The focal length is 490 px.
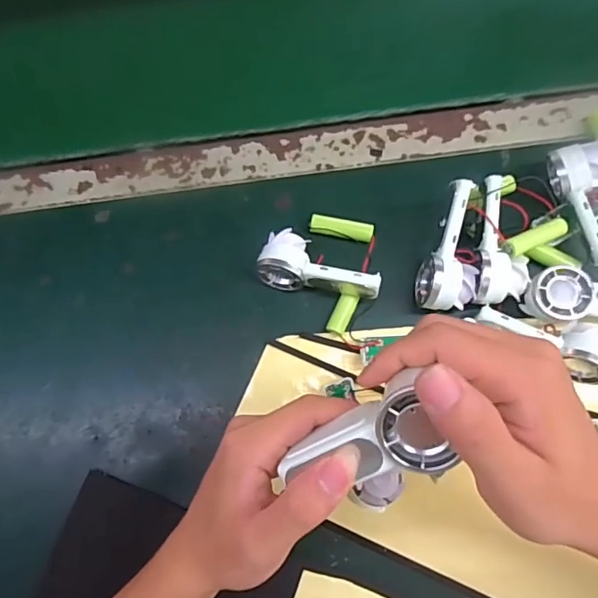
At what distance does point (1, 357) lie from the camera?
0.38 m

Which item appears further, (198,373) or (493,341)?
(198,373)

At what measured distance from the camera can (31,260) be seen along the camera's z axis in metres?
0.40

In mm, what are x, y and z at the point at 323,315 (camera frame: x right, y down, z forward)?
(18, 13, 392)

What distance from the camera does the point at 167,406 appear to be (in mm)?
374

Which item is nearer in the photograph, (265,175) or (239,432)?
(239,432)

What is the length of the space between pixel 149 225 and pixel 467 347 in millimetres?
288

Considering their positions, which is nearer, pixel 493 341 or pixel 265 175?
pixel 493 341

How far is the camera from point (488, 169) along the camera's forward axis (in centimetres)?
43.1

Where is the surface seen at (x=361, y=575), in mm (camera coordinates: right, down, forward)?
(43, 197, 344)

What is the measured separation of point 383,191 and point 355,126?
6.7 cm

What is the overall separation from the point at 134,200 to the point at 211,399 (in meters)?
0.19

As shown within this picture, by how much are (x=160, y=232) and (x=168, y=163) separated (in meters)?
0.06

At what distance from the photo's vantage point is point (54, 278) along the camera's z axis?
396mm

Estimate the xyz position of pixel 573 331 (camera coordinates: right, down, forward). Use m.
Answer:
(0.194, 0.024, 0.370)

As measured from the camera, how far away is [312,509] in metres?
0.22

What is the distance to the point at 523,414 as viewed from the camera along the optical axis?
0.21 metres

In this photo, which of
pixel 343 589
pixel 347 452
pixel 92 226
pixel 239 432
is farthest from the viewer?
pixel 92 226

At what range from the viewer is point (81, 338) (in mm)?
382

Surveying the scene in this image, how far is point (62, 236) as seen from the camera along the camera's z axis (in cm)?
40.4

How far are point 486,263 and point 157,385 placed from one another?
26.4 centimetres

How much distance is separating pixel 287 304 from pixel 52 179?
240 millimetres

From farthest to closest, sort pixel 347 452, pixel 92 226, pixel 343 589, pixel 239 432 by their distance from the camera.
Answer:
pixel 92 226 > pixel 343 589 > pixel 239 432 > pixel 347 452
